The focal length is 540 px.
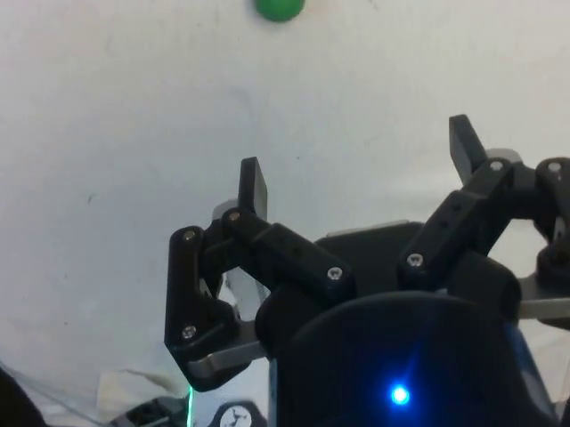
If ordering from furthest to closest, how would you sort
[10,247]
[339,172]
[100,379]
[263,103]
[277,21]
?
[100,379]
[10,247]
[339,172]
[263,103]
[277,21]

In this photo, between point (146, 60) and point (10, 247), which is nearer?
point (146, 60)

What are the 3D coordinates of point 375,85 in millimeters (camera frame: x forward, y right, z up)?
(504, 82, 128)

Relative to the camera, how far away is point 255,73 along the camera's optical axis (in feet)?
1.631

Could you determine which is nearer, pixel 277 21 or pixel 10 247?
pixel 277 21

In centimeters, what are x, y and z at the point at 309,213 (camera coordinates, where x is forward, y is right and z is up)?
(59.6, 2.5, 1.0)

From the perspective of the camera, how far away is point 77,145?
0.544m

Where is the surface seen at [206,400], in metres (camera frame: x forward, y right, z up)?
(0.672, -0.099, -0.220)

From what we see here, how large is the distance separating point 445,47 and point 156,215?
13.42 inches

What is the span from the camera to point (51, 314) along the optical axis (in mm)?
700

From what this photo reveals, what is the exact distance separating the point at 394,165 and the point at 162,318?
1.188 ft

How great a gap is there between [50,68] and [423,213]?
398 mm

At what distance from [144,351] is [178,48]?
17.08 inches

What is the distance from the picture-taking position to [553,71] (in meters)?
0.495

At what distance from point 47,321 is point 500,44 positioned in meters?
0.617

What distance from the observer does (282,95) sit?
0.511 meters

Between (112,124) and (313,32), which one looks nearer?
(313,32)

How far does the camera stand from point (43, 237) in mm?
618

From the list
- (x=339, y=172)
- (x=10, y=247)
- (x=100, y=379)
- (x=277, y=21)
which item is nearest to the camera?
(x=277, y=21)

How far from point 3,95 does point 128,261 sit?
0.737ft

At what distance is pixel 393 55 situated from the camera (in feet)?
1.598

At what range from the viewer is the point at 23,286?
2.194ft

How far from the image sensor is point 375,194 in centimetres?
58.0
